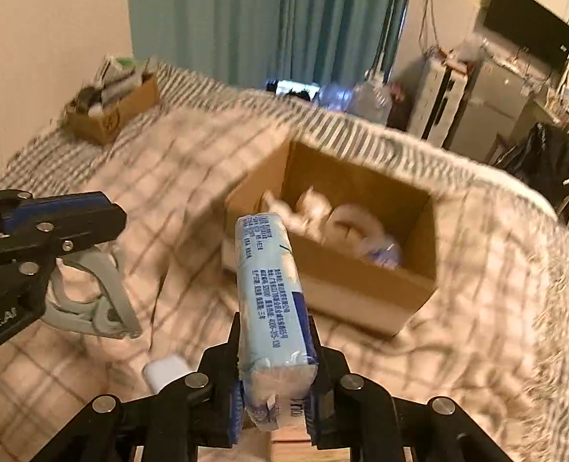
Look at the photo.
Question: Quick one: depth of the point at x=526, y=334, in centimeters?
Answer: 33

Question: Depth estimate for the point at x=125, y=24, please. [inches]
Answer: 28

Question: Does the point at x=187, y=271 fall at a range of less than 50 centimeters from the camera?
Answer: yes

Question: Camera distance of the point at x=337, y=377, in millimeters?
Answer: 82

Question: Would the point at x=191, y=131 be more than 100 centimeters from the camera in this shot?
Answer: no

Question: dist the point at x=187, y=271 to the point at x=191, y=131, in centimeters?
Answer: 26

